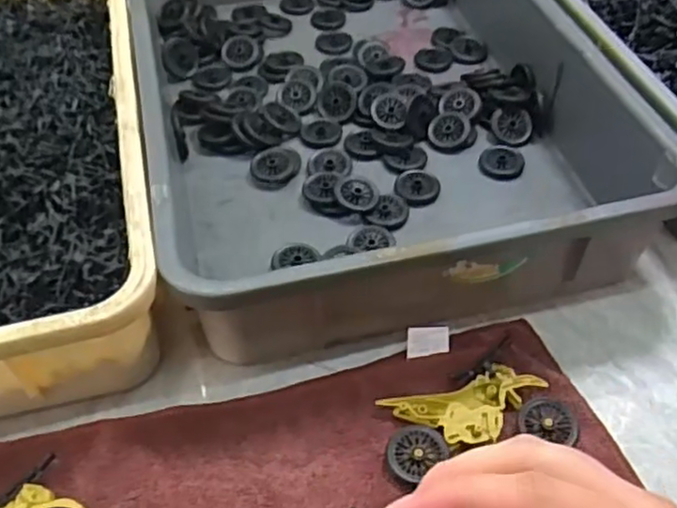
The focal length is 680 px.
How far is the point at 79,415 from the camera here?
1.484 feet

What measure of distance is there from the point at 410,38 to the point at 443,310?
14.53 inches

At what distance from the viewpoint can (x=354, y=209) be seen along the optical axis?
0.558 meters

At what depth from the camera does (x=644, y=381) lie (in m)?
0.455

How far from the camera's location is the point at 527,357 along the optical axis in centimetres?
45.9

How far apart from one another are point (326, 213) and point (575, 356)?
0.225 meters

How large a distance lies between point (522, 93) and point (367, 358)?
305 mm

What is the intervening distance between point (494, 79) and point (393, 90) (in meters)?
0.100

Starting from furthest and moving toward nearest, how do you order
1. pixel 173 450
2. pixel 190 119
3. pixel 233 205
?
1. pixel 190 119
2. pixel 233 205
3. pixel 173 450

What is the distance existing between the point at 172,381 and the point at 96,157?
0.643 ft

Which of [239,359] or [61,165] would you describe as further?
[61,165]

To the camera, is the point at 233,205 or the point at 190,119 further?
the point at 190,119

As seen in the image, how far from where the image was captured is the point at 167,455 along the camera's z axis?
0.414 m

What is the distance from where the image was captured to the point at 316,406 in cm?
43.6

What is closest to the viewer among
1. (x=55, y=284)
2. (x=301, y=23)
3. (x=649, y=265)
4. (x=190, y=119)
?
(x=55, y=284)

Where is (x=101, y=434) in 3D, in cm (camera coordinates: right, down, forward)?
(-14.6, 11.2, 41.9)

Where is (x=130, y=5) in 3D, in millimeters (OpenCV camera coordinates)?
(-182, -217, 615)

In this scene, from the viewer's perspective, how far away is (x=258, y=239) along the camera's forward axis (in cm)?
54.7

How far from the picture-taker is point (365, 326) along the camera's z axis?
18.29 inches

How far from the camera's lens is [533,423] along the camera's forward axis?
417 mm

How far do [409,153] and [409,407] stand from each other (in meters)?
0.258

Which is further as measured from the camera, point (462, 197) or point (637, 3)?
point (637, 3)

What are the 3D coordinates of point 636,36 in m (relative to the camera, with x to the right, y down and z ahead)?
(0.267, -0.195, 0.615)
